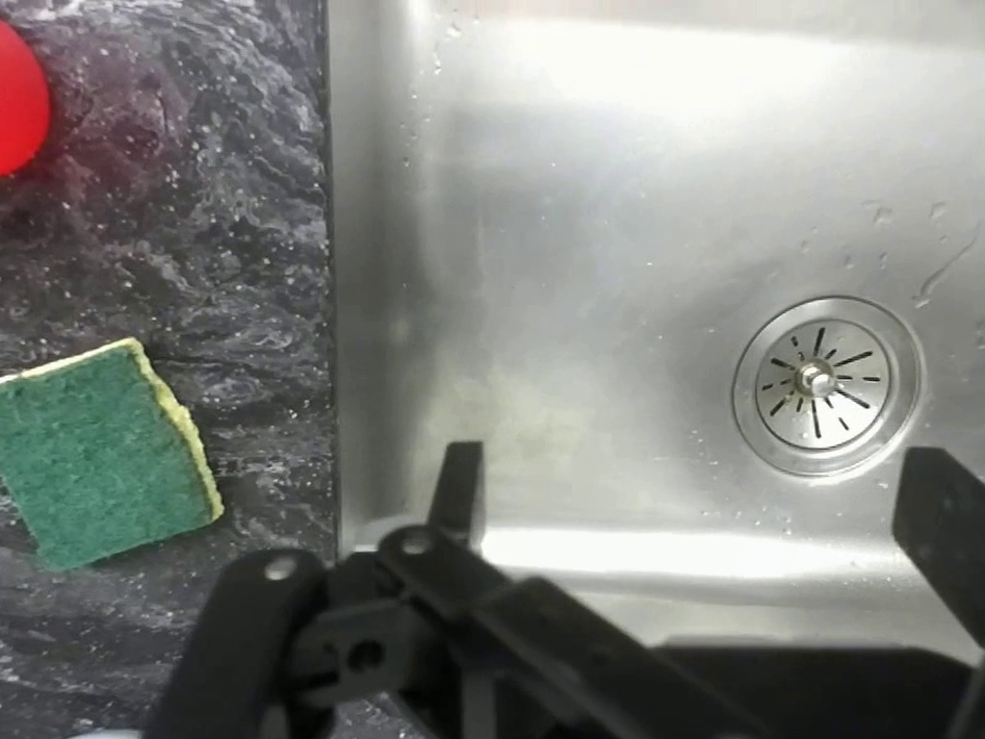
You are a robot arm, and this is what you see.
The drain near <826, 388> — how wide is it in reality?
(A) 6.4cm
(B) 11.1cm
(B) 11.1cm
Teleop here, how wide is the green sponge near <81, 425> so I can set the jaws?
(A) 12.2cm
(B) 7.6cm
(B) 7.6cm
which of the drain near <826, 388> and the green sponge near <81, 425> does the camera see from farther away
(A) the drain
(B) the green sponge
(A) the drain
